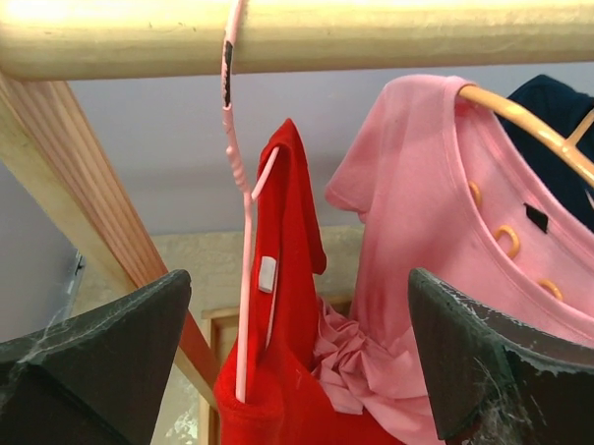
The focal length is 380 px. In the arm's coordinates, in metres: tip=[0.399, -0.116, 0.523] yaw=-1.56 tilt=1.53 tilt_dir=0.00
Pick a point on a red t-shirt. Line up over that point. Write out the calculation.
Red t-shirt: pixel (302, 419)
Where the gripper would land: (296, 412)
Error right in the picture ≈ 0.005 m
Error up in the picture ≈ 0.002 m
Picture right, in the arm's axes = (cos(yaw), sin(yaw)) = (cos(-1.56), sin(-1.56)) = (0.011, -1.000)
Picture up, in the arm's axes = (-sin(yaw), cos(yaw)) = (1.000, 0.011)
Move = error right × picture right + error up × picture up = 0.005 × (0.011, -1.000) + 0.002 × (1.000, 0.011) = (0.002, -0.005) m
Target = tip + move = (0.399, -0.116) + (0.002, -0.005) = (0.401, -0.121) m
Length of the move = √(0.002² + (-0.005)²) = 0.005 m
Lined up before moving (within 0.02 m)? 0.005 < 0.02, so yes
